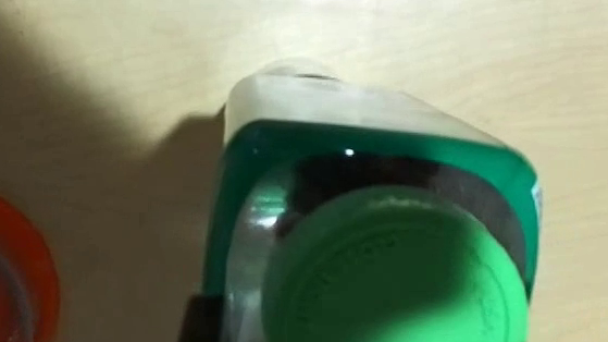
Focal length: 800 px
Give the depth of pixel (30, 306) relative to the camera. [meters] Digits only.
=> 0.470
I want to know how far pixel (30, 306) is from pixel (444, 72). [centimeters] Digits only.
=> 29.8
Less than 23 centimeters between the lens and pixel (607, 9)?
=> no
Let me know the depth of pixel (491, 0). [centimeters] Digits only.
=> 52.2
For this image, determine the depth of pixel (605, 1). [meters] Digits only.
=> 0.530
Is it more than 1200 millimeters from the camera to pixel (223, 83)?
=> no
